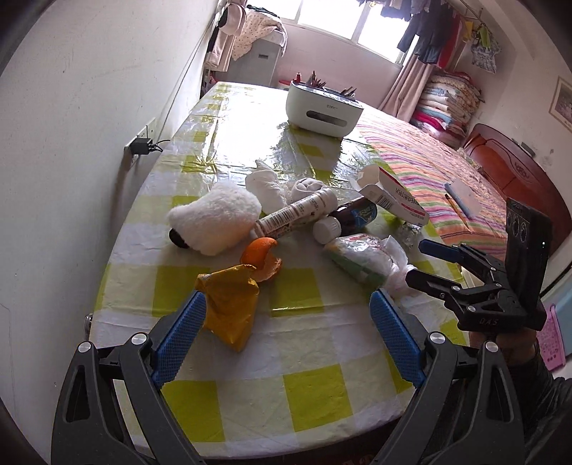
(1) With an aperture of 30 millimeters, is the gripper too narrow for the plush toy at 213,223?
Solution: Yes.
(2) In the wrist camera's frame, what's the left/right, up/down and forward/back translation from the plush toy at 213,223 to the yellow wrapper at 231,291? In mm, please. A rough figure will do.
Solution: 25 to the right / 56 down / 33 back
